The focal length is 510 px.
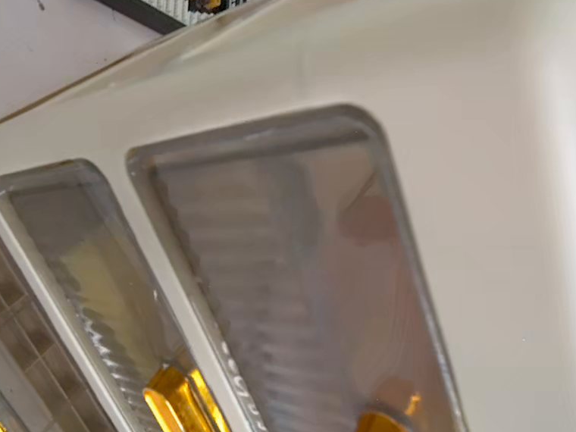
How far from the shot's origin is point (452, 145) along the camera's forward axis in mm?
76

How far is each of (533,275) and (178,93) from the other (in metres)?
0.072

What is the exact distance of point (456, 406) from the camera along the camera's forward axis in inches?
3.96

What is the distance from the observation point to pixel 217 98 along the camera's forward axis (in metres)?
0.097

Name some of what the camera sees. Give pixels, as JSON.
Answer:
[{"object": "top drawer", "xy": [286, 273]}]

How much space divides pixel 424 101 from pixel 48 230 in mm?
128

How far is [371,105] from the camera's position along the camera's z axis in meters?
0.080

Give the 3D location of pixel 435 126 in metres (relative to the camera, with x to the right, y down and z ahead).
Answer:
(0.021, -0.013, 0.076)

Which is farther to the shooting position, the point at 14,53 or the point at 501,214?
the point at 14,53

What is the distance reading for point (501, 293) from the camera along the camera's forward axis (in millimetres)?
83

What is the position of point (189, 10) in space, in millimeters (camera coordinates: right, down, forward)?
(-68, -130, 338)

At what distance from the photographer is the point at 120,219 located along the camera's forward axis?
0.439ft

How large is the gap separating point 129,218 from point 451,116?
8.2 centimetres

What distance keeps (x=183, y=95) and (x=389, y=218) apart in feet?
0.155

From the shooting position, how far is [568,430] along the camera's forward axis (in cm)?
8.8

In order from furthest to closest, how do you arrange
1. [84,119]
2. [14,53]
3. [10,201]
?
[14,53] > [10,201] > [84,119]

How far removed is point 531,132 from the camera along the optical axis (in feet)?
0.230

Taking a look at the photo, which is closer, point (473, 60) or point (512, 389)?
point (473, 60)
